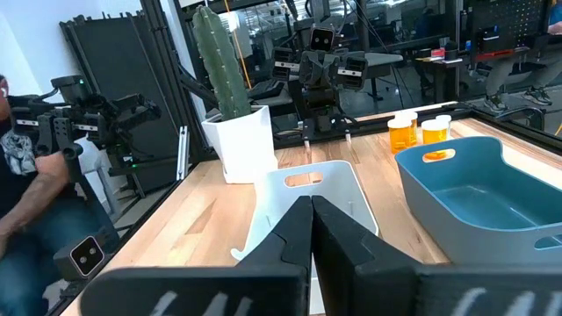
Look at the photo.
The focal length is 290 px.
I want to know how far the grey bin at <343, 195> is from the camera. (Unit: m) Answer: 0.404
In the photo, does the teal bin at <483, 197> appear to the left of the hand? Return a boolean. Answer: False
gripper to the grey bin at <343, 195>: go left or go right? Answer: right
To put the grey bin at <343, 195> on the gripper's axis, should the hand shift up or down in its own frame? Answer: down
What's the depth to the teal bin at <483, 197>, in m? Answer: 0.394
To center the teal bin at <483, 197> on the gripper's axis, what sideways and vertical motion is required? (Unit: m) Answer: right: 0.259; down: 0.133
